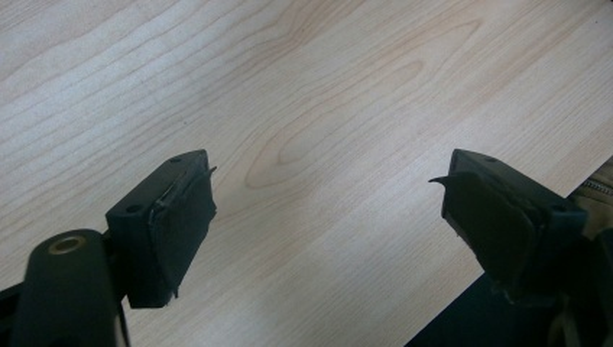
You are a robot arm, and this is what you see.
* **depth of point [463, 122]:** 18.9 centimetres
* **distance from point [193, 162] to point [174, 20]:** 11.1 centimetres
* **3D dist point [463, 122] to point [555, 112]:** 6.7 centimetres
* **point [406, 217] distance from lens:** 18.2 centimetres
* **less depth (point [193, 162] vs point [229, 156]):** point [193, 162]
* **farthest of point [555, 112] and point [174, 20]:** point [555, 112]
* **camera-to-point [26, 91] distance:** 15.3 centimetres
